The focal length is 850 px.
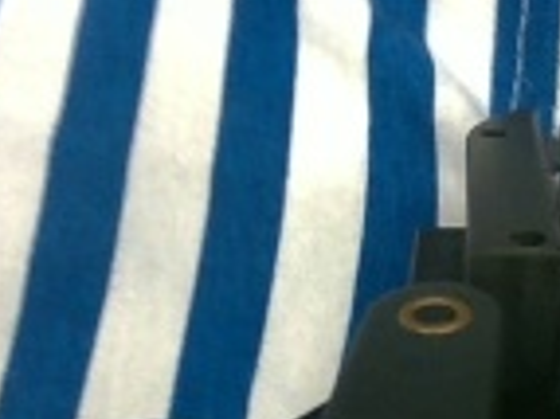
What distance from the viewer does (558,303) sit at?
0.270 feet

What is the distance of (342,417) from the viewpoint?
0.216 feet

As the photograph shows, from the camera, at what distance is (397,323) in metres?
0.08

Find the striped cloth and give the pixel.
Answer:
(52, 139)

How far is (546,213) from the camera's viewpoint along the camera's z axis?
8.8 cm
